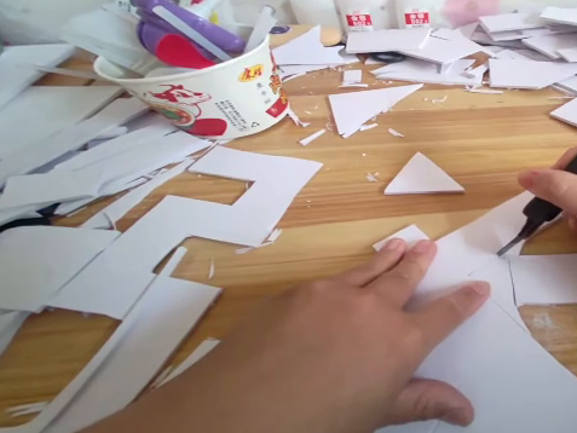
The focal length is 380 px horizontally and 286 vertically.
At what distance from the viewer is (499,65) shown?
350 mm

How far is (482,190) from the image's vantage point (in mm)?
264

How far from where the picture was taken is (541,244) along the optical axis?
0.725 ft

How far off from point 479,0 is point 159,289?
51.7 cm

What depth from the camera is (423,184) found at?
28.2 cm

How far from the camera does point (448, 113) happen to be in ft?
1.088

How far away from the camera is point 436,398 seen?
18.4 cm

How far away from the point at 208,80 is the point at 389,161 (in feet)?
0.513

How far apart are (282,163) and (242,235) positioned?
86mm

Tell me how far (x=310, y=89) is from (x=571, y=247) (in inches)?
13.10

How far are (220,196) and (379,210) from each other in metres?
0.122

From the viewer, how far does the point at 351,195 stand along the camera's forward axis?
302 millimetres

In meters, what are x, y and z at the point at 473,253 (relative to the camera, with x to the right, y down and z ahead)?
(0.112, 0.037, 0.235)

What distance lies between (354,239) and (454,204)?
0.078 meters

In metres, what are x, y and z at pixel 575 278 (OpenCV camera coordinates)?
(0.167, 0.059, 0.203)

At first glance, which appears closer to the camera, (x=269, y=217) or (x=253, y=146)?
(x=269, y=217)

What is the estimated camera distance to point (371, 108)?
0.366 meters

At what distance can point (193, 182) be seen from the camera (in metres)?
0.359

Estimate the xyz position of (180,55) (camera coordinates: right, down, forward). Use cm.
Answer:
(-7.0, -14.1, 28.0)
